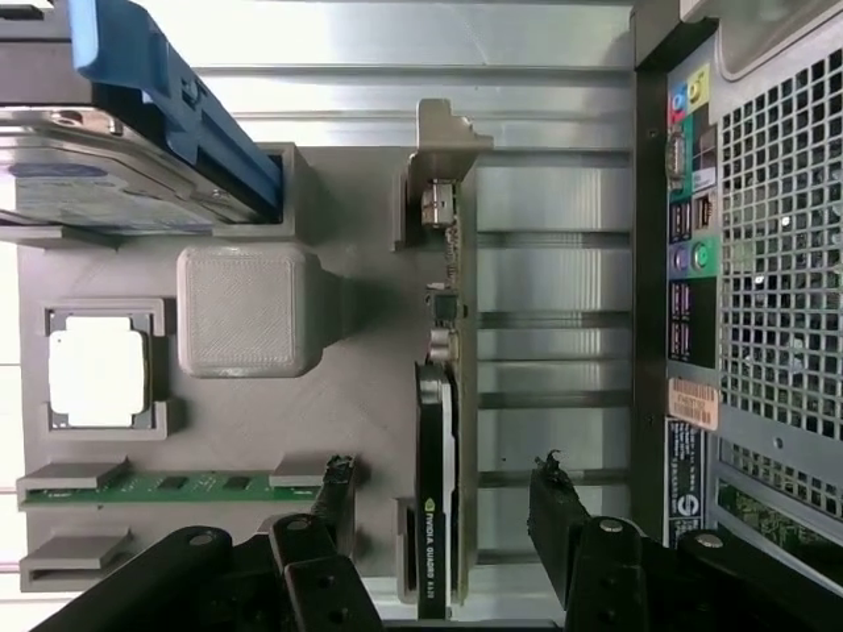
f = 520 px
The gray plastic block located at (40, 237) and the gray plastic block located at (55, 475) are 103 mm apart.
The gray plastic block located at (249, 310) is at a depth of 107 mm.
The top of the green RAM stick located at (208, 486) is 35 mm above the table.
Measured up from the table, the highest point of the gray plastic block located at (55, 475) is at 35 mm.
